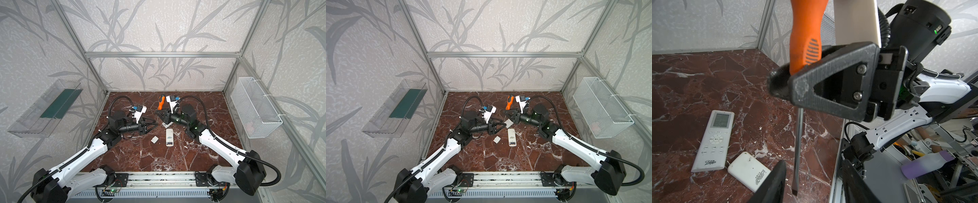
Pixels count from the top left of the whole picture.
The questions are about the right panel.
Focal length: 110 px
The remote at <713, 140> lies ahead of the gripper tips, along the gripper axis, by 15.8 centimeters.
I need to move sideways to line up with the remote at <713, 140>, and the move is 25.2 centimeters left.
